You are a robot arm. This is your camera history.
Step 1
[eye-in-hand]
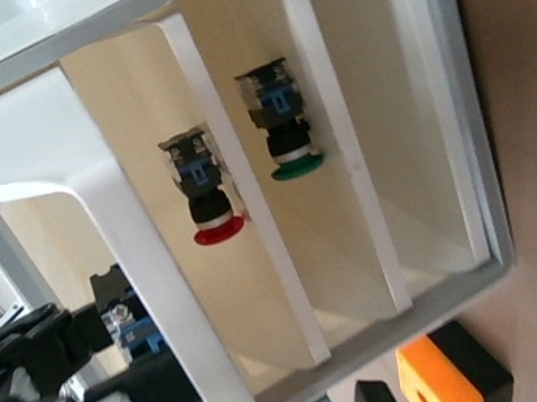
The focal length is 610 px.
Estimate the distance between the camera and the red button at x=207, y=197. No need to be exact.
415 mm
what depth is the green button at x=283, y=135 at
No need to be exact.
409 mm
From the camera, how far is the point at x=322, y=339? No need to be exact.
407 mm
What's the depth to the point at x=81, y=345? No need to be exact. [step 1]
382 mm
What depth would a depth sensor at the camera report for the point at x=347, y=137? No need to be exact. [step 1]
360 mm
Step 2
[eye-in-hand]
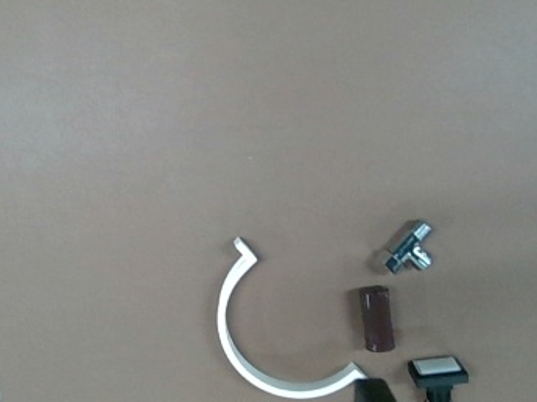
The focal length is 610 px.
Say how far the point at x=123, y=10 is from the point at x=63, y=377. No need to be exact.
389 mm
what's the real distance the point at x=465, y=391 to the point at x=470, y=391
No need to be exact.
5 mm
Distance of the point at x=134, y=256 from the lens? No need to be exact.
615 mm
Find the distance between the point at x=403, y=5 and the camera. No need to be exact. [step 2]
605 mm
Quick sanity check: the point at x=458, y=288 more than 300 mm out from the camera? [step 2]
yes
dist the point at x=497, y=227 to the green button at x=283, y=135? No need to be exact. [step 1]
157 mm
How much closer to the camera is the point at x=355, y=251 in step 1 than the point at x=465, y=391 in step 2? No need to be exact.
196 mm
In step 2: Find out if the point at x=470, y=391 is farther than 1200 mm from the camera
no
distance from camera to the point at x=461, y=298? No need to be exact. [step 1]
433 mm
